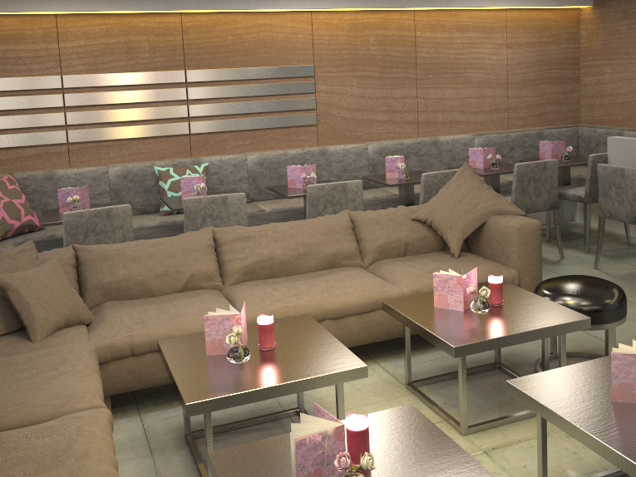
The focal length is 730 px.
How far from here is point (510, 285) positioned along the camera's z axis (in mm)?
3551

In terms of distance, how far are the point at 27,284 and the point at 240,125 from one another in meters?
2.94

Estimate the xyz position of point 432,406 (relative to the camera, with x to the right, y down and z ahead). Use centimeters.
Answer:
(50, 72, 325)

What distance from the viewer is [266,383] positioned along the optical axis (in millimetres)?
2635

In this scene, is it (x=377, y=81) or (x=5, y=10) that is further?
(x=377, y=81)

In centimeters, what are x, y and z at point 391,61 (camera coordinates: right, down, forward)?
(64, -154, 630)

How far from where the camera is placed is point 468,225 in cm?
412

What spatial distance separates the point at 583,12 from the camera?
6.83 meters

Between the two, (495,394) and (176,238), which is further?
(176,238)

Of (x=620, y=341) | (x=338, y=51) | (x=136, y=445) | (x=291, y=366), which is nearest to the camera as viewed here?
(x=291, y=366)

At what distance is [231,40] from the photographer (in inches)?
228

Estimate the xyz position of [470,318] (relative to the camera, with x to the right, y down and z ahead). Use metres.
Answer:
(0.65, 0.34, 3.14)

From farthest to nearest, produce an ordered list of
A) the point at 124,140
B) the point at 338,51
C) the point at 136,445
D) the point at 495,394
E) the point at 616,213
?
the point at 338,51 > the point at 124,140 > the point at 616,213 > the point at 495,394 > the point at 136,445

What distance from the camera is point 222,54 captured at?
5.79 meters

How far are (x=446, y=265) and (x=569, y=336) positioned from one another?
76 cm

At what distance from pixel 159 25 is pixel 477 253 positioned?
306 cm

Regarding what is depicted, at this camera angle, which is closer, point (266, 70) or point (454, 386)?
point (454, 386)

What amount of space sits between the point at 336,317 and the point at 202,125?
9.08 ft

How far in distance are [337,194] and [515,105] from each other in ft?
9.45

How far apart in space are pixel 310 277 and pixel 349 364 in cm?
122

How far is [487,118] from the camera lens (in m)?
6.74

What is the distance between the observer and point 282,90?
6.00 metres

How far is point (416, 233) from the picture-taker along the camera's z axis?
4200 millimetres
